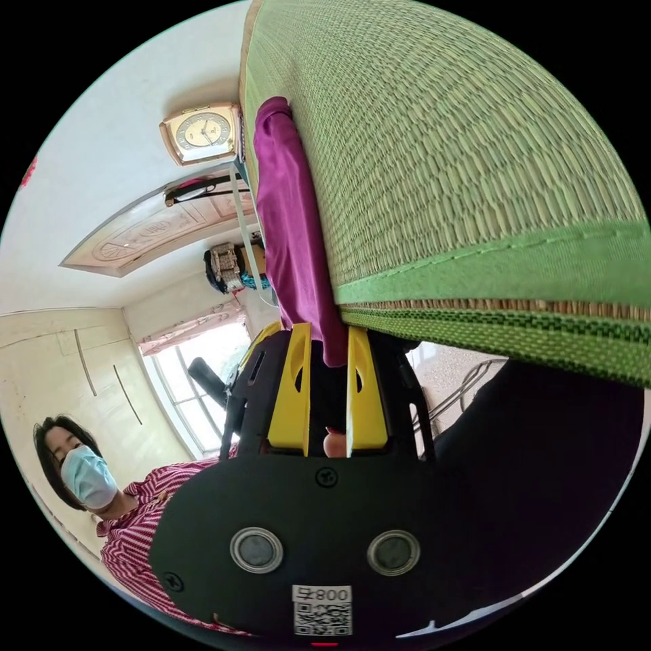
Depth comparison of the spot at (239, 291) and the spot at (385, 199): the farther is the spot at (239, 291).
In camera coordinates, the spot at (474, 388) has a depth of 0.441 m.
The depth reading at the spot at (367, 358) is 0.090 m.
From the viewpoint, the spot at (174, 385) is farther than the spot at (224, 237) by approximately 0.812 m.
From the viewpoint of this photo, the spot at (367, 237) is 0.073 m away.
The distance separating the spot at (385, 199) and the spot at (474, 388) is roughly 0.609 m.
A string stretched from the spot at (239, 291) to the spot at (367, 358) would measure 2.285 m.
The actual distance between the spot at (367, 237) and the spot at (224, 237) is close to 1.741 m.
